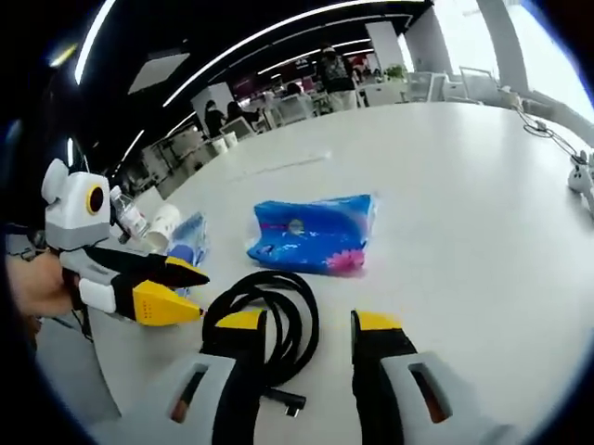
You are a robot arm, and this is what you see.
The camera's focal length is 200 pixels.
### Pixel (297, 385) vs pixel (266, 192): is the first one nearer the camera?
Yep.

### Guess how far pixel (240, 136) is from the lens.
About 250.7 centimetres.

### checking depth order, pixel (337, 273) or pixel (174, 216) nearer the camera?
Pixel (337, 273).

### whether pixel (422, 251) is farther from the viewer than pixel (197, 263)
Nope.

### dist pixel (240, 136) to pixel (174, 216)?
About 258.9 centimetres.

